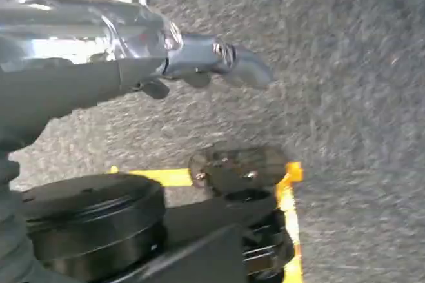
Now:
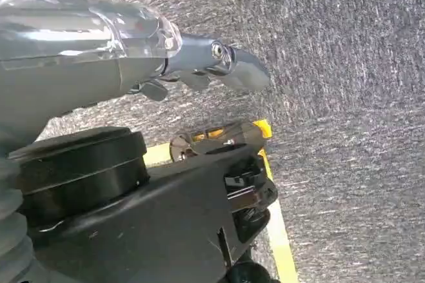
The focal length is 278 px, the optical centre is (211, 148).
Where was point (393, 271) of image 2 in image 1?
out of view
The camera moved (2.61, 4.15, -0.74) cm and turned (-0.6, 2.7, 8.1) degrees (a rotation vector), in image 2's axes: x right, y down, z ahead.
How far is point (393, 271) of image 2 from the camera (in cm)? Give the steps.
Same point in image 1: out of view, so can't triangulate
Estimated depth: about 38.6 cm
